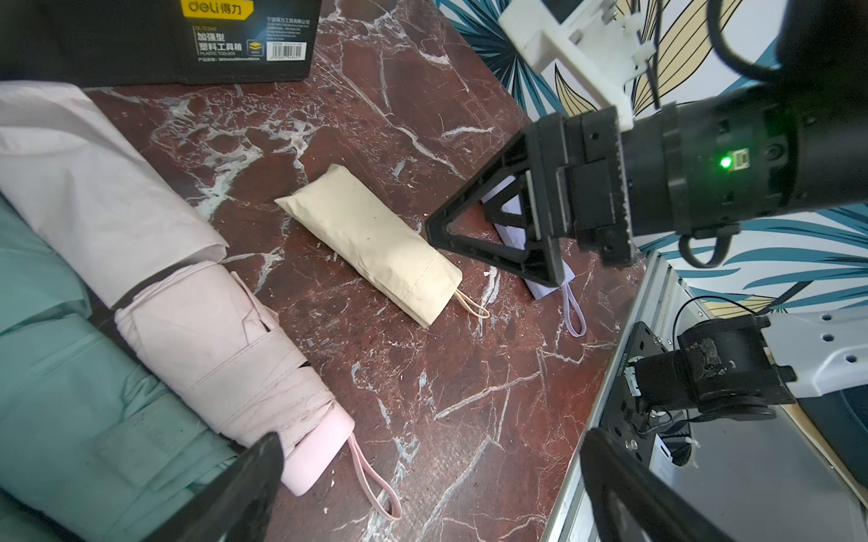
Query: Is the beige sleeve at (370, 239) less than 10 cm from where the fingers end? Return a boolean.
Result: False
